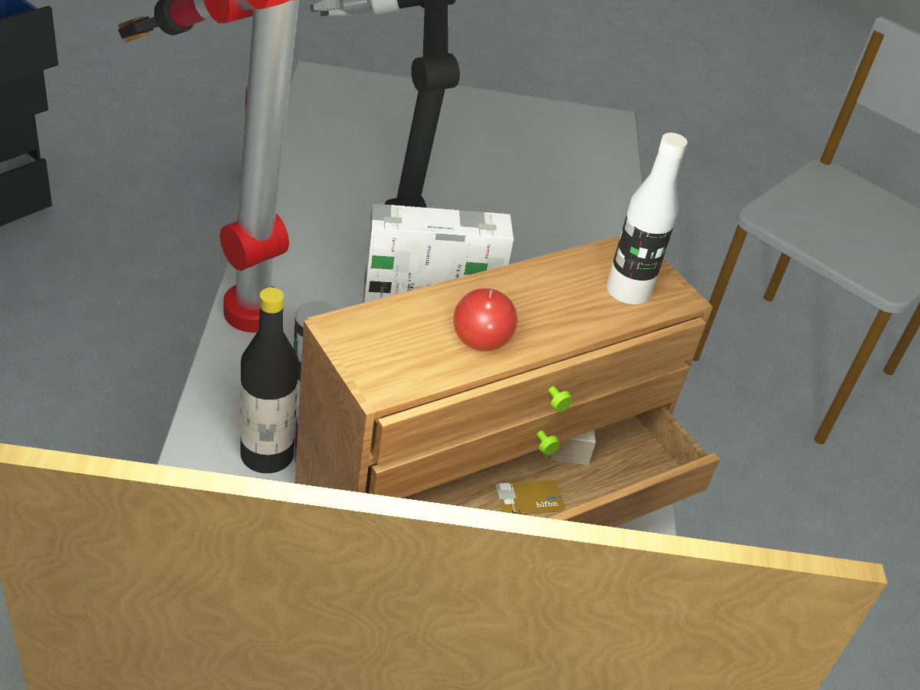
Q1. The card seen at (530, 497) — depth?
A1. 1.52m.

Q2. The spot at pixel (244, 670) vs the spot at pixel (590, 442): is the first one farther from the camera?
A2. No.

Q3. Given the spot at pixel (580, 448) and the spot at pixel (903, 357), return the one closer to the camera.
A3. Closer: the spot at pixel (580, 448)

Q4. Range to the bottle seen at (648, 226)?
A4. Around 1.38m.

Q5. What's the range from the camera to the spot at pixel (508, 510)?
A5. Depth: 1.49m.

Q6. What depth does the camera see the spot at pixel (308, 466) at?
A6. Around 1.49m.

Q7. How far does the spot at pixel (543, 483) lie from the point of view of this shot?
A7. 1.54m, roughly.

Q8. Report the point-to-point distance between the card seen at (530, 497) and the bottle seen at (648, 226).
A8. It comes to 0.40m.

